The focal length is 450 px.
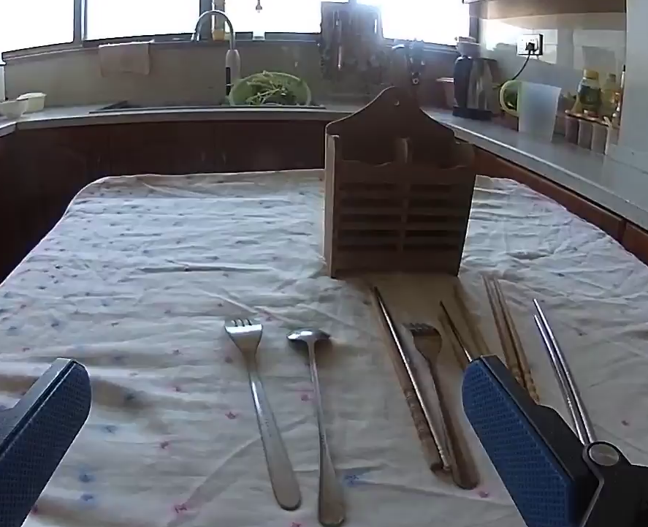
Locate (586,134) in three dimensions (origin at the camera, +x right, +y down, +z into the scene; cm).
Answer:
(76.8, -34.9, 110.6)

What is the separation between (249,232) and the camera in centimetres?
54.2

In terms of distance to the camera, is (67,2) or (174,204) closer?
(174,204)

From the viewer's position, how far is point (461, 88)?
1.459 metres

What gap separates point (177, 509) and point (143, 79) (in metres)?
1.905

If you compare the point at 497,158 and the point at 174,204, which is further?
the point at 497,158

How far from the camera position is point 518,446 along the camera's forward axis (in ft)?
0.268

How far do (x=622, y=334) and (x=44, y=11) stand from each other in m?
2.456

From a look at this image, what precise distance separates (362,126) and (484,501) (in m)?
0.368

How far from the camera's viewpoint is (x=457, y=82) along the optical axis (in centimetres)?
145.0

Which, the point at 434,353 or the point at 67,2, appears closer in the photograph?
the point at 434,353

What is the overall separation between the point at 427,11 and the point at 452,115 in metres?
0.804

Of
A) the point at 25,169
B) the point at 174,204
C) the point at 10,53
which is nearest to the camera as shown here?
the point at 174,204

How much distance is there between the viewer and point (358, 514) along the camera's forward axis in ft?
0.677

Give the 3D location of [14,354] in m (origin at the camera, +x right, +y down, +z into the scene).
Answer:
(-0.235, 0.076, 0.283)

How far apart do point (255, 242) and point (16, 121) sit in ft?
4.191

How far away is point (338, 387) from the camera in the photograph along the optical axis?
0.300 m

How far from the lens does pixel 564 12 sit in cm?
132.4

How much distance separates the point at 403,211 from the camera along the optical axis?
43.5 cm

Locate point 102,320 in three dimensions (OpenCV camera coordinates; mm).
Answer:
(-183, 50, 342)

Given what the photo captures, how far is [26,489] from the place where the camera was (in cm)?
6.6

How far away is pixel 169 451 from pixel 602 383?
0.316m

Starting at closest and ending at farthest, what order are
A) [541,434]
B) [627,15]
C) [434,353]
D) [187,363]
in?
[541,434] < [187,363] < [434,353] < [627,15]
